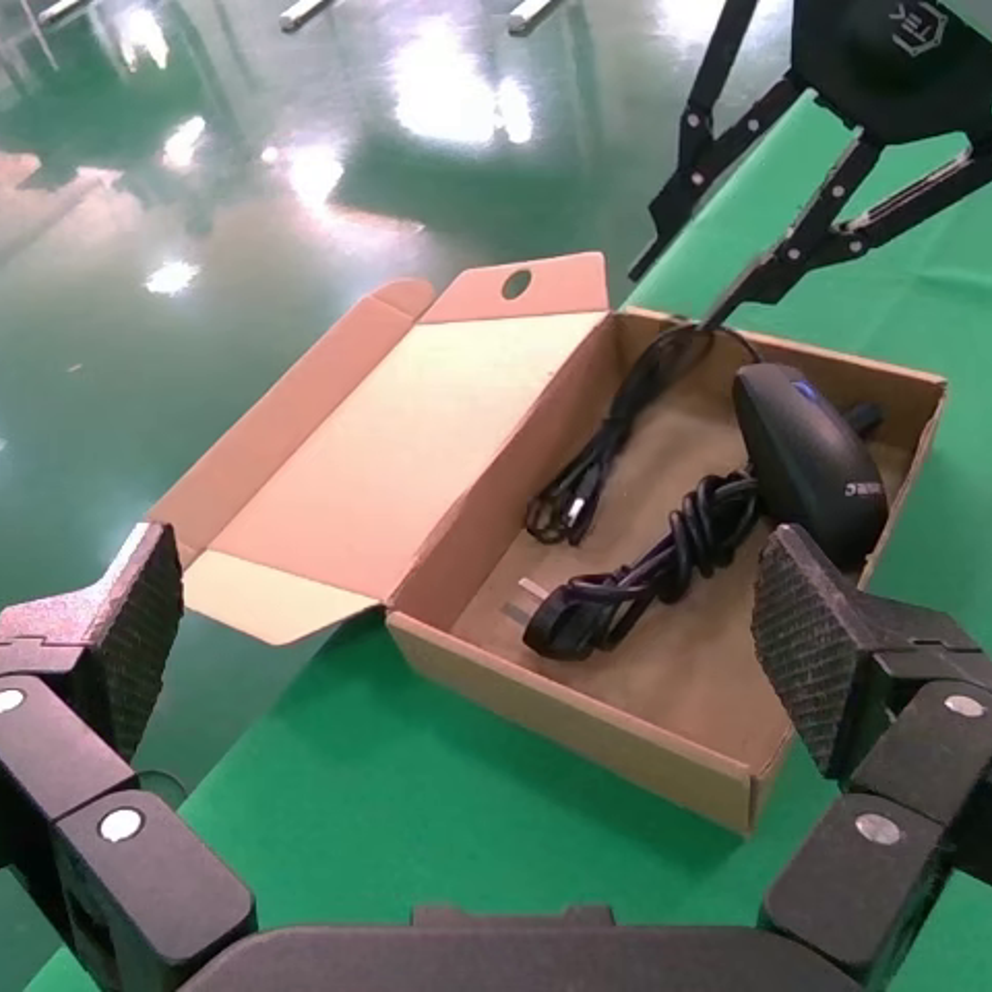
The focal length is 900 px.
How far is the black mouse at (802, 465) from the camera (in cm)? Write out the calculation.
Physical size ≈ 4.9 cm
Endpoints: (758, 480), (864, 445)
Apparent size = √((864 - 758)² + (480 - 445)²) = 112 px
Depth = focal length · physical size / apparent size = 900 · 4.9 / 112 = 39.4 cm
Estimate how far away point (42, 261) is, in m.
2.46
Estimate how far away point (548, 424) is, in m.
0.50
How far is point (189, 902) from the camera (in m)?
0.08
